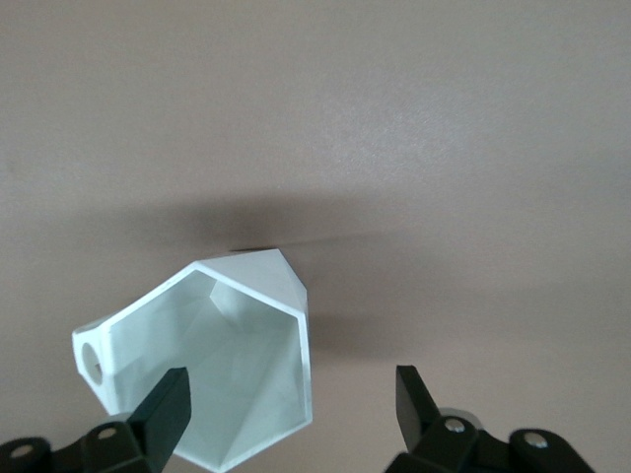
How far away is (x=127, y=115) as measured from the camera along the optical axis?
0.761 feet

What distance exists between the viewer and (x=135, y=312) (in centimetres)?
15.8

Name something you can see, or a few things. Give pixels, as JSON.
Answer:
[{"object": "cup", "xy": [246, 345]}]

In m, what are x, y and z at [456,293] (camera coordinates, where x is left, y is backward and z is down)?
(-0.088, -0.242, 0.035)

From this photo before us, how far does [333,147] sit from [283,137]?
0.03 meters

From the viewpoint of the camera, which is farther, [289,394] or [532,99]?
[532,99]

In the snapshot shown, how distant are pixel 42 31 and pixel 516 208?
304 millimetres

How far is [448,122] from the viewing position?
227 millimetres

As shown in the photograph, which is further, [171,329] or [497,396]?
[497,396]

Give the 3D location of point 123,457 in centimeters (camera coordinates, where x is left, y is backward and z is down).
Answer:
(4.7, -9.2, 5.4)

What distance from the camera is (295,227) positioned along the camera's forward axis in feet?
0.78

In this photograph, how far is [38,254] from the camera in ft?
0.80

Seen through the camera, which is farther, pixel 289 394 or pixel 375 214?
pixel 375 214

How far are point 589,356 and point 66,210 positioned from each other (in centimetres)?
35.0

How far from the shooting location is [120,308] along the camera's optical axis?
0.25m

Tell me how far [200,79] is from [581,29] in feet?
0.73

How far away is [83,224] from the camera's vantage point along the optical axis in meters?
0.24

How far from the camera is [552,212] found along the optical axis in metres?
0.23
